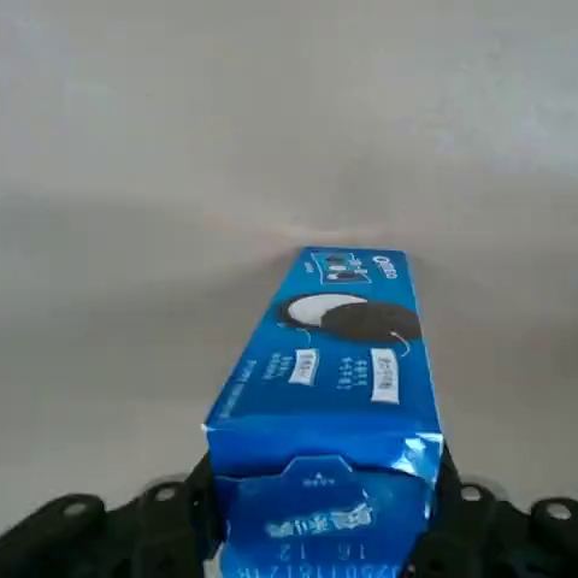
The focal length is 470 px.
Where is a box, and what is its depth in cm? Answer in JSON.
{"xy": [324, 434], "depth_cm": 10.6}
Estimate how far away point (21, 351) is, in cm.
27.0
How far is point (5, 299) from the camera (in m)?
0.262
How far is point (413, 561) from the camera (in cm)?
7.6
